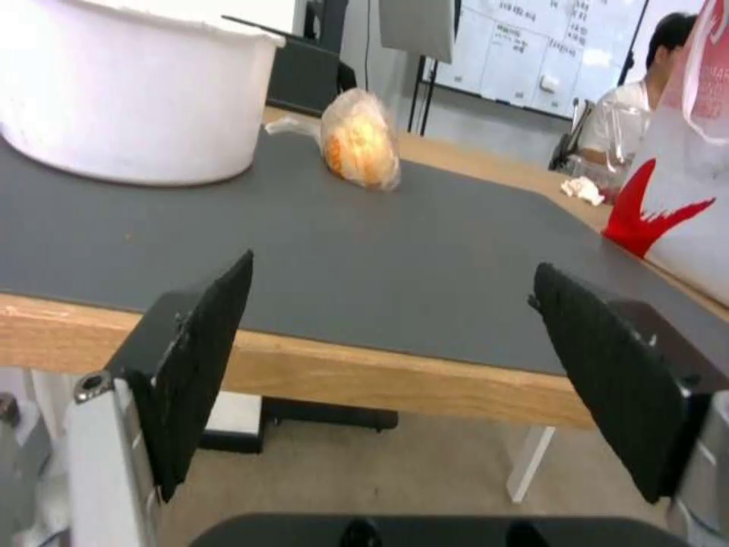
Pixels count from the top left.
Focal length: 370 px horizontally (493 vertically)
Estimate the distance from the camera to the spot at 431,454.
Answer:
125.5 centimetres.
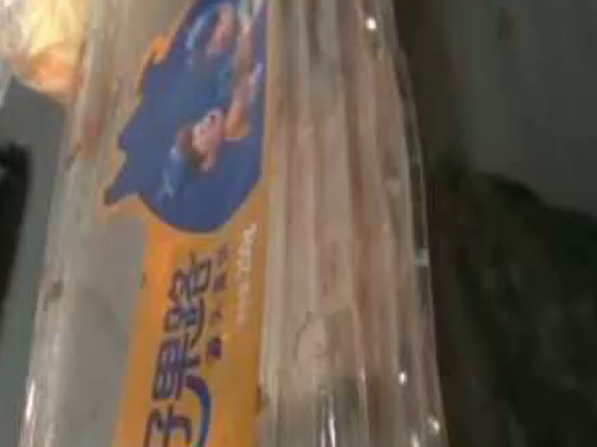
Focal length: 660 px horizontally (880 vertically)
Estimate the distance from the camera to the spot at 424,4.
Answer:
17.4 centimetres.
